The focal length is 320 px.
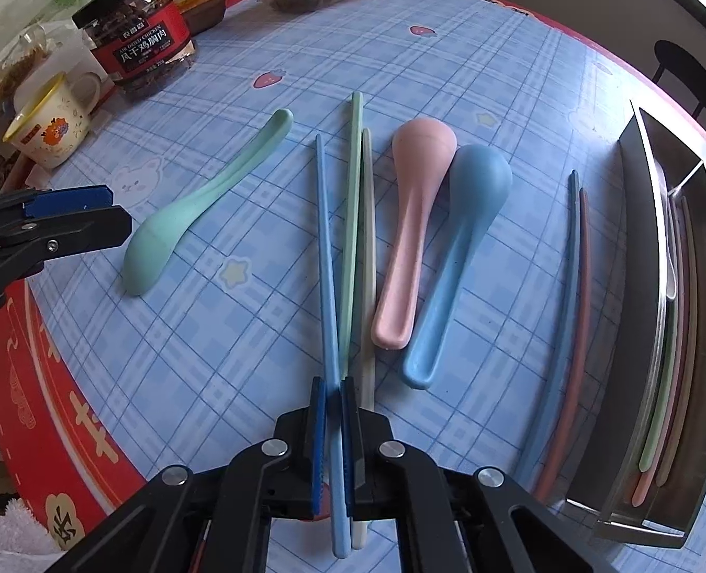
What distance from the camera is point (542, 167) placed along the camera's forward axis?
0.556ft

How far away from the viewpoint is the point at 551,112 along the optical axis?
18.8 cm

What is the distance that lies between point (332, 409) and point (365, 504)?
5.7cm

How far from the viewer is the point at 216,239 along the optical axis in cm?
16.8

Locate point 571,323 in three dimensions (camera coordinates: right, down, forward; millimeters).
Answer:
(111, 17, 135)

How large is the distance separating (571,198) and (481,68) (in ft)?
0.458

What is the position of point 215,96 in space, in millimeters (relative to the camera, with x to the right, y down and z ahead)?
(-113, -164, 221)

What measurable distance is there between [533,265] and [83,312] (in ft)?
0.910

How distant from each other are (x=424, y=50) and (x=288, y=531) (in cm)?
34.8

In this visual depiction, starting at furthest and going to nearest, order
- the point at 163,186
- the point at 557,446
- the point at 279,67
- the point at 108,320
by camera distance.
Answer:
the point at 279,67 > the point at 163,186 > the point at 108,320 > the point at 557,446

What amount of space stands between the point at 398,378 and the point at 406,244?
6.2 centimetres

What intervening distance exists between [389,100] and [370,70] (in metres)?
0.045

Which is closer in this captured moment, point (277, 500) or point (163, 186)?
point (277, 500)

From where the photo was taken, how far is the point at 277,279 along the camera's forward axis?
0.157 meters

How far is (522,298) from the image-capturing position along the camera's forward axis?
14.3 centimetres

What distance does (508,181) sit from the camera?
152mm

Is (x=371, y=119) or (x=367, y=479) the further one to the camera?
(x=371, y=119)

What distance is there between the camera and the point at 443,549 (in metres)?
0.044

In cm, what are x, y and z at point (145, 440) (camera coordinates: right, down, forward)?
(-11.1, 8.2, 13.1)

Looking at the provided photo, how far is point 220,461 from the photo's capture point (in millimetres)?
127

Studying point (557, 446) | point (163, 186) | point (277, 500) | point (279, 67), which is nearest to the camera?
point (277, 500)

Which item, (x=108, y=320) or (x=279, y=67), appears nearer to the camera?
(x=108, y=320)

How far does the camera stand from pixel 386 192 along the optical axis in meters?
0.169
